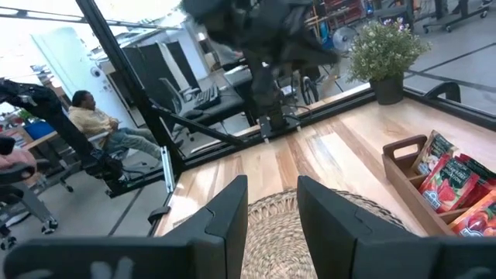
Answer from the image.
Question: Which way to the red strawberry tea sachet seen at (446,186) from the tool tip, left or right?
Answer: right

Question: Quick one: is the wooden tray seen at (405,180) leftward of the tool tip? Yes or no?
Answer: no

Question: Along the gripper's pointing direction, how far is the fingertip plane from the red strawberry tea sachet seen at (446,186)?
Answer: approximately 0.183 m

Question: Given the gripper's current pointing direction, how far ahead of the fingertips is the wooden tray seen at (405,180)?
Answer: approximately 0.229 m

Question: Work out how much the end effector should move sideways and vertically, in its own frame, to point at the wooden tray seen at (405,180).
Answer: 0.219 m to the right, then 0.129 m down

